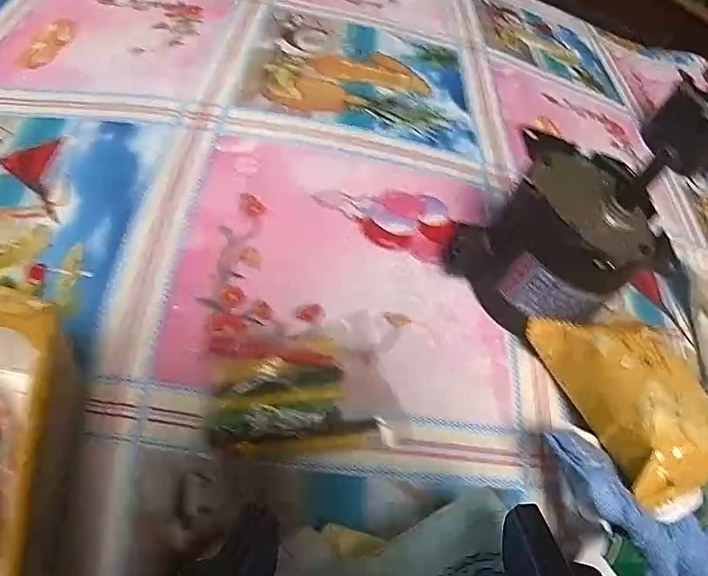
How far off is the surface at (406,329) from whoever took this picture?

about 19.7 cm

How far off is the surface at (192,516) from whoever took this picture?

about 14.1 cm

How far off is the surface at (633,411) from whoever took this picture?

about 15.9 cm

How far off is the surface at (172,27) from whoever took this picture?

about 28.3 cm

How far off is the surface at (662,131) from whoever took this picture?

about 34.4 cm

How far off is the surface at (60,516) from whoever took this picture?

about 12.9 cm

